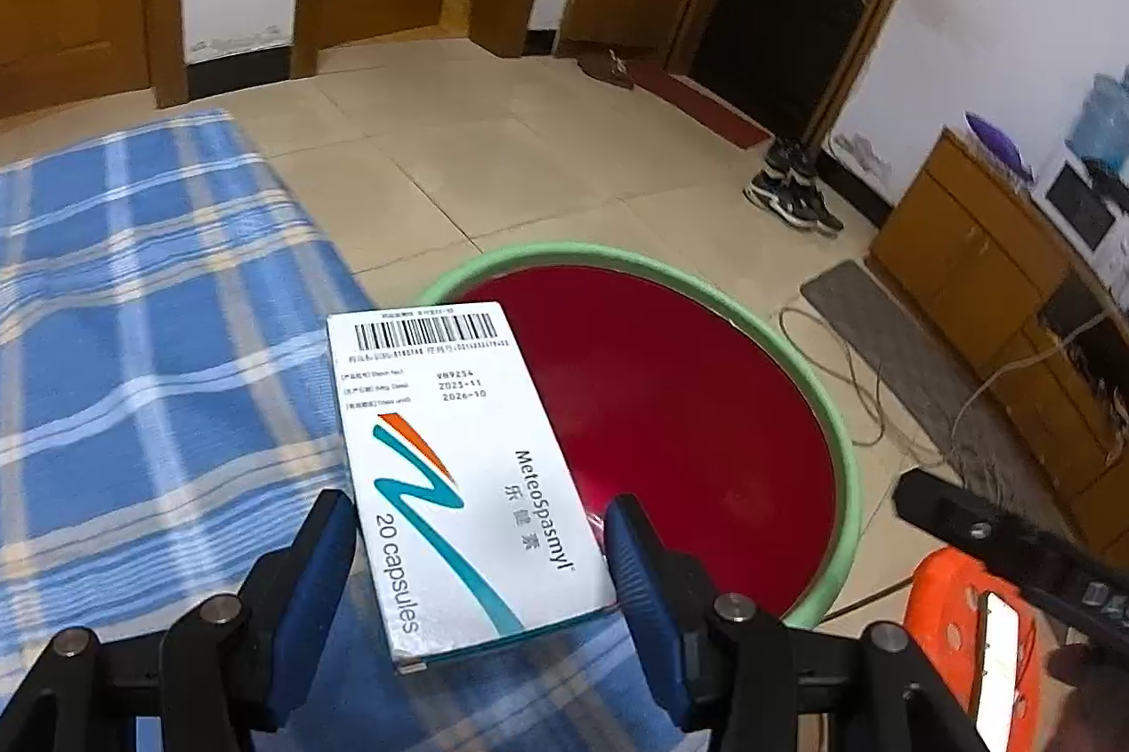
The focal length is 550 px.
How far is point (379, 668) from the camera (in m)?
0.140
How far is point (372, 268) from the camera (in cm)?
105.7
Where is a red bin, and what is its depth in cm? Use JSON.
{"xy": [840, 486], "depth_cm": 22.5}
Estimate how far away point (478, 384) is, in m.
0.128
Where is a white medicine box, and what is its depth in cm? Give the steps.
Pixel: (462, 477)
Endpoints: (354, 497), (558, 441)
Size in the image = √((558 - 354)² + (497 - 441)²) = 212 px
True size ≈ 4.7 cm
Distance = focal length × true size / size in the image = 550 × 4.7 / 212 = 12.2 cm
